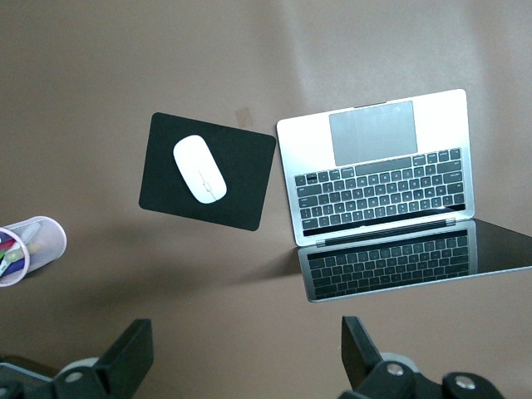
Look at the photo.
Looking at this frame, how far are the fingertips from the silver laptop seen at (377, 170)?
Around 41.8 cm to the silver laptop seen at (377, 170).
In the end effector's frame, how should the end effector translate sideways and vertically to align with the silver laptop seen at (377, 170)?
The sideways and vertical offset from the gripper's axis to the silver laptop seen at (377, 170) is 18.6 cm to the right and 8.3 cm up.
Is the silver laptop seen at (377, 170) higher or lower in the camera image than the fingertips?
In the camera image, the silver laptop seen at (377, 170) appears higher than the fingertips.
